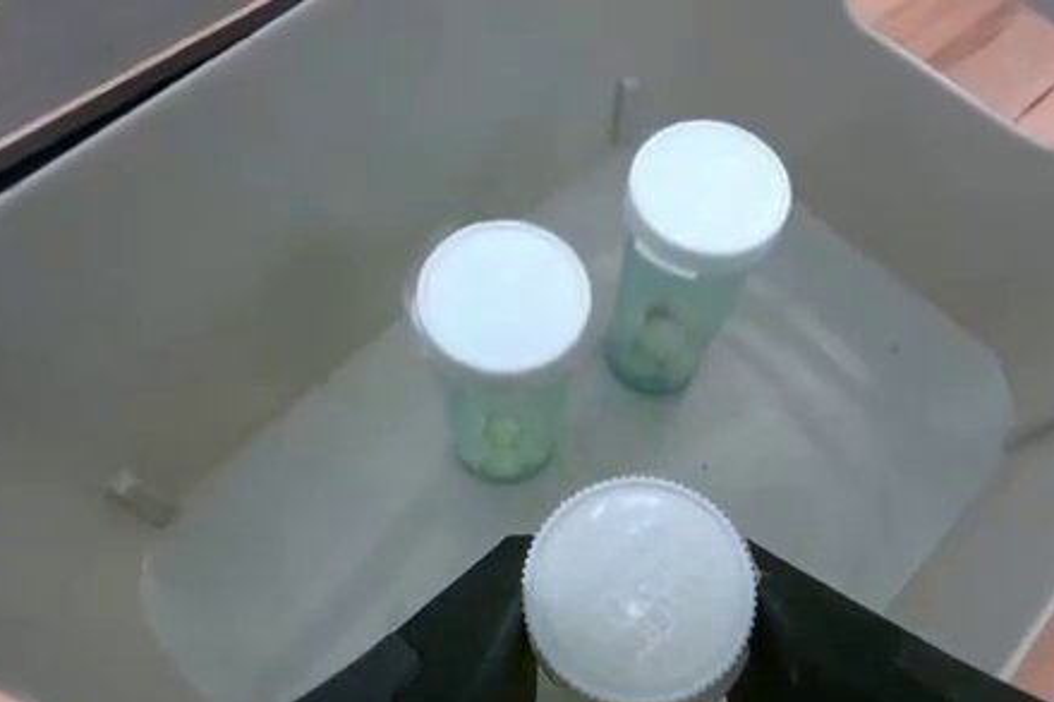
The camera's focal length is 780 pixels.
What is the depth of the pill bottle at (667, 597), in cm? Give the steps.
Real size ≈ 2.6 cm
Edges: (522, 592), (754, 601)
Size in pixels = sqrt((754 - 522)^2 + (601 - 592)^2) = 232 px
Depth = focal length * real size / size in pixels = 780 * 2.6 / 232 = 8.7 cm
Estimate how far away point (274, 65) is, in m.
0.12
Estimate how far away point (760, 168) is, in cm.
13.0
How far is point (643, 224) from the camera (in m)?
0.13
